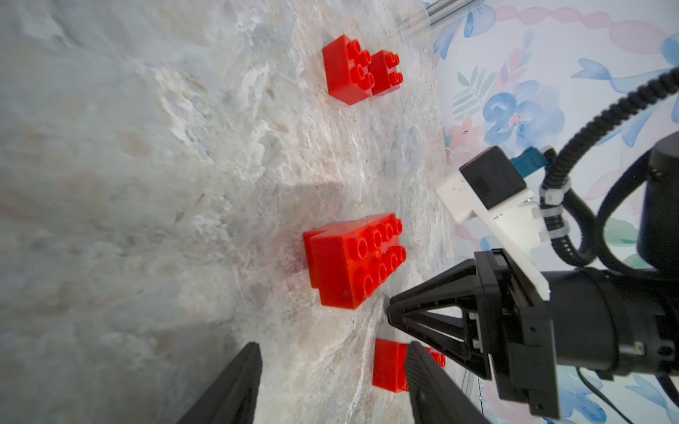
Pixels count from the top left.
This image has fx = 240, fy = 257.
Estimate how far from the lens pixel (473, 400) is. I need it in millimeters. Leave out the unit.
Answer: 504
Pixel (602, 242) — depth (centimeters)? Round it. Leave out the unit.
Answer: 15
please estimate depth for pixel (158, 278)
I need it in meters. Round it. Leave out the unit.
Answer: 0.08
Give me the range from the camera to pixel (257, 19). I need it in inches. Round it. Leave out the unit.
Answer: 5
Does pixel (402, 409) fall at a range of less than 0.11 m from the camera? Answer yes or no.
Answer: no
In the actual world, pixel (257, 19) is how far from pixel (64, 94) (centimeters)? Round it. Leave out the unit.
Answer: 9
